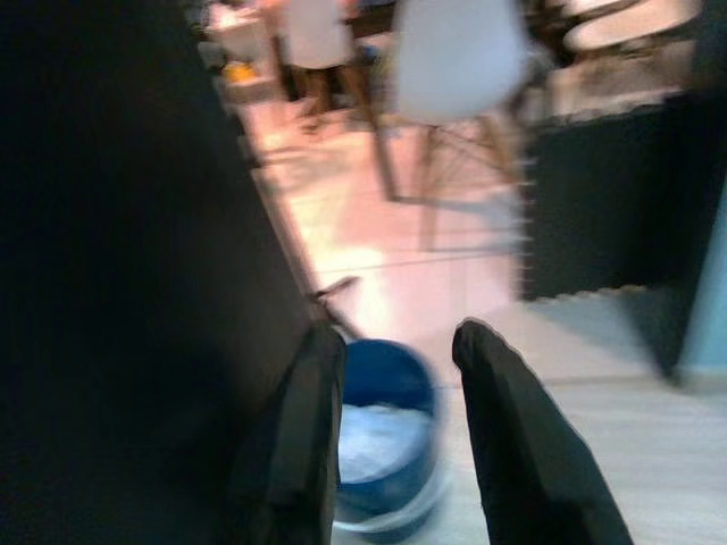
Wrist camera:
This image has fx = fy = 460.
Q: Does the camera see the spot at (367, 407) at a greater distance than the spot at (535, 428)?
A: yes
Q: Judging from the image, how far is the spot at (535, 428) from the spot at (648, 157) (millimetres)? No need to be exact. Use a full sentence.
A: The Euclidean distance from the spot at (535, 428) to the spot at (648, 157) measures 976 mm.
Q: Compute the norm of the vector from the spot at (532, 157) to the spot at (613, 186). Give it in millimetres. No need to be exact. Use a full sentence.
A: The direct distance between the spot at (532, 157) and the spot at (613, 186) works out to 186 mm.
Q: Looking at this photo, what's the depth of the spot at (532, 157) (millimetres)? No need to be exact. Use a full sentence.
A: By my estimate, the spot at (532, 157) is 888 mm from the camera.
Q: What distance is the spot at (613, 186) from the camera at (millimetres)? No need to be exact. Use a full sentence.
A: Looking through the camera, the spot at (613, 186) is about 920 mm away.
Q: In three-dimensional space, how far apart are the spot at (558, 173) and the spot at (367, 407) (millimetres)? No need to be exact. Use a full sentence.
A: The estimated distance from the spot at (367, 407) to the spot at (558, 173) is 600 mm.
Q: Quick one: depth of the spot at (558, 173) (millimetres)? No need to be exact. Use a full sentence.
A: From where the picture was taken, the spot at (558, 173) is about 907 mm away.
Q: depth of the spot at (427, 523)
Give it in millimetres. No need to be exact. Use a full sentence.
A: The spot at (427, 523) sits 830 mm from the camera.
